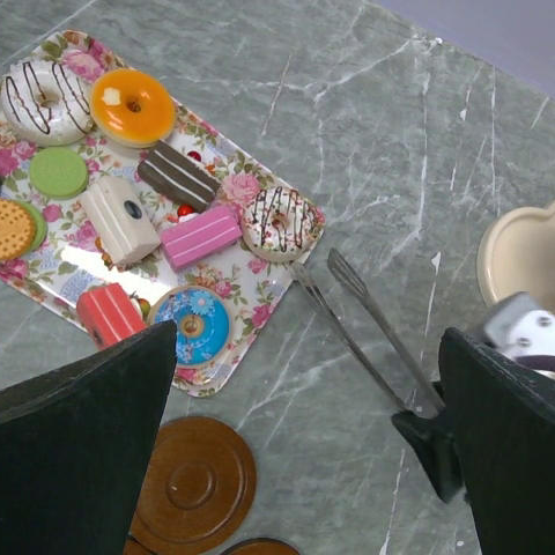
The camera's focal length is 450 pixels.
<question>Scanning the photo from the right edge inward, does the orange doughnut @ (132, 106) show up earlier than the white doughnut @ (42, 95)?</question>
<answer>Yes.</answer>
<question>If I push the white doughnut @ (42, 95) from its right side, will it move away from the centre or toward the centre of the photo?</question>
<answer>Away from the centre.</answer>
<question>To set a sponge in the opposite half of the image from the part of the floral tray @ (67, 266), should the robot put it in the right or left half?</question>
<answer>Right.</answer>
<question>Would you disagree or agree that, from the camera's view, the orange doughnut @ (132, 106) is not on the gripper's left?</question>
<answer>Disagree.</answer>
